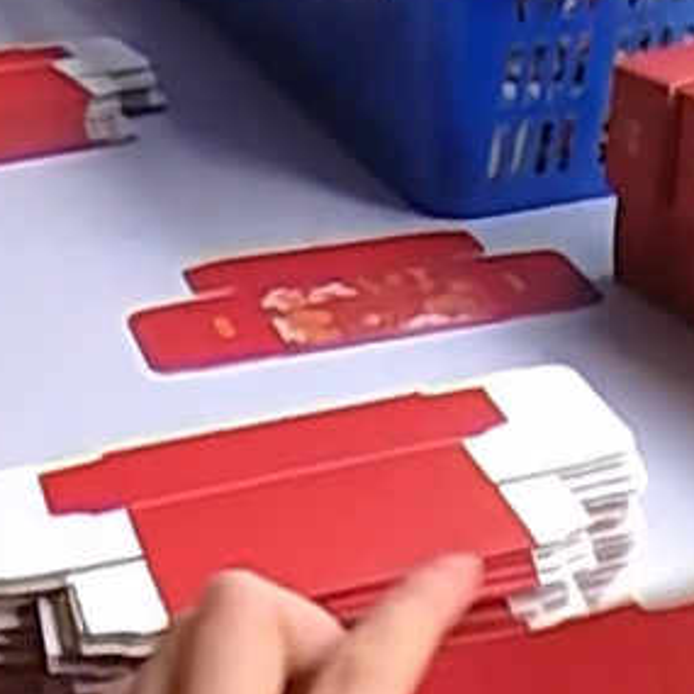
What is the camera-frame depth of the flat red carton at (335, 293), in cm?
61.6
